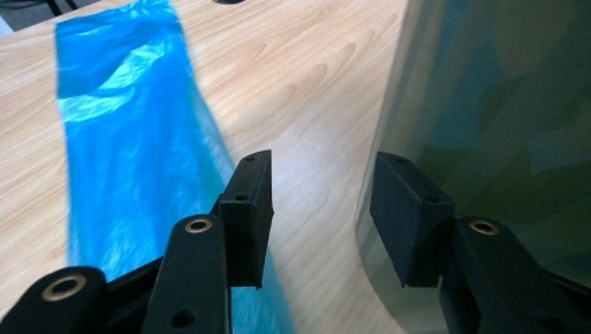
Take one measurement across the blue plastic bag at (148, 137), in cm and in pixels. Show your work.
Physical span ≈ 11.2 cm
Endpoints: (68, 143), (218, 133)
Span in pixels = √((218 − 68)² + (143 − 133)²) = 150 px
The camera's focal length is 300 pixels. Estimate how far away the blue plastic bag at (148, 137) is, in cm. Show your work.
Depth = focal length × physical span ÷ span in pixels = 300 × 11.2 ÷ 150 = 22.4 cm
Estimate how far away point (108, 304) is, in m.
0.060
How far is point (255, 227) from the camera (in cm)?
7.7
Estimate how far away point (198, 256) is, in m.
0.061
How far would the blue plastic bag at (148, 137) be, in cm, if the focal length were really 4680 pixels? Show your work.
Depth = focal length × physical span ÷ span in pixels = 4680 × 11.2 ÷ 150 = 349.4 cm
